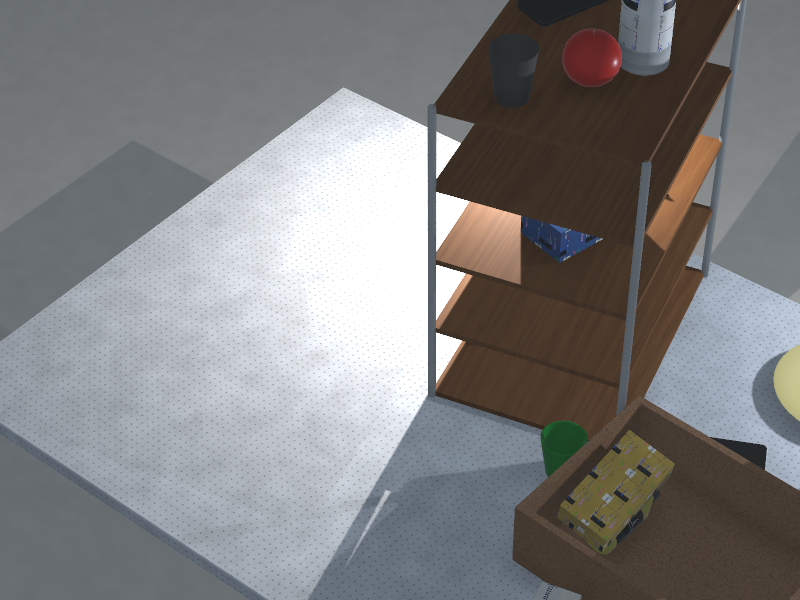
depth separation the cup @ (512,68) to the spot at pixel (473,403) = 0.43 m
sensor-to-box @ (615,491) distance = 2.68 m
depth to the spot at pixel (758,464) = 2.84 m
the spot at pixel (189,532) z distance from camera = 2.76 m
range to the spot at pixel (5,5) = 5.29 m
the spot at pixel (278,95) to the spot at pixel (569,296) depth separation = 2.26 m
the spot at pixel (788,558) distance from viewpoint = 2.71 m
